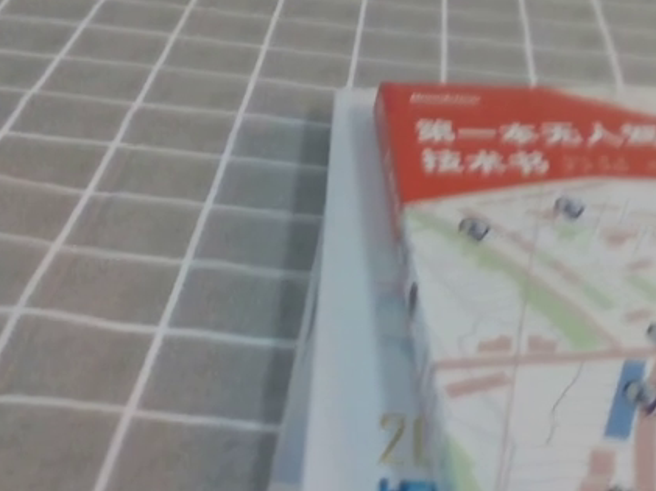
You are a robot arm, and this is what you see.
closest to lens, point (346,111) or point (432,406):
Point (432,406)
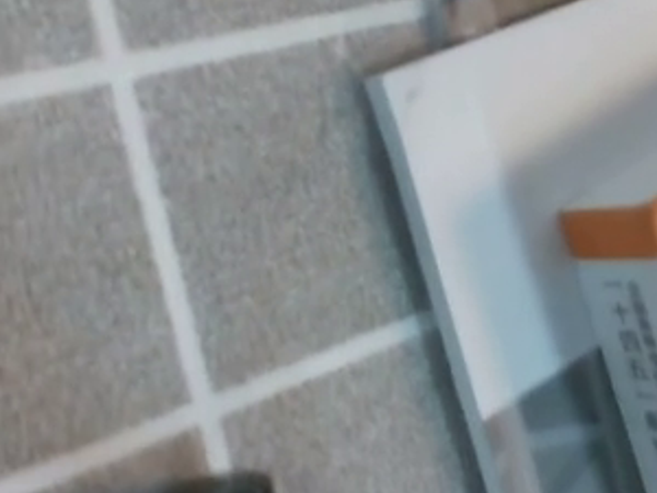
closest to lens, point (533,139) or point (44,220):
Point (44,220)
